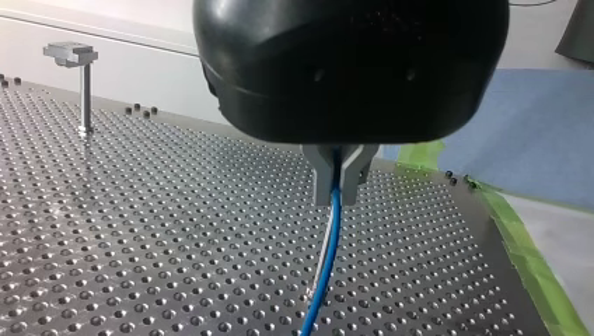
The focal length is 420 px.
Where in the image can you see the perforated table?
[153,231]

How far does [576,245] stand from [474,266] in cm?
20.6

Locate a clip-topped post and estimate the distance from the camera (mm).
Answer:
[81,84], 555 mm

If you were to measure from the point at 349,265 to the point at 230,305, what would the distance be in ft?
0.415

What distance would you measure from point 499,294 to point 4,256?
0.417 meters

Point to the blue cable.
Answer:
(325,263)

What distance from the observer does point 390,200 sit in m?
0.554

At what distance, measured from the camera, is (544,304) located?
398 millimetres

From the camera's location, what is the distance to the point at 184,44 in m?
1.154

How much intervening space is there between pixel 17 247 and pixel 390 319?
297 millimetres

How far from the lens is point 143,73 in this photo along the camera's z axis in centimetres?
116.1

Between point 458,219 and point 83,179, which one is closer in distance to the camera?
point 83,179

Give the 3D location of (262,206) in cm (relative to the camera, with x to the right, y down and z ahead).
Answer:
(-4.4, 2.8, 47.5)

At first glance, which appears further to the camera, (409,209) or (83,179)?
(409,209)

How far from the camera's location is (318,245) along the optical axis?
0.418 m

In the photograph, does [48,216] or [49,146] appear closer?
[48,216]

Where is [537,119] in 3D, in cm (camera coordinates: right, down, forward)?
(52.2, -13.7, 94.8)

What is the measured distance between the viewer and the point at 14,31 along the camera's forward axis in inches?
45.57

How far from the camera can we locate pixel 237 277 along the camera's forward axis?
34.8cm

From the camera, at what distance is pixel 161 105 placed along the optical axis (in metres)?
1.188
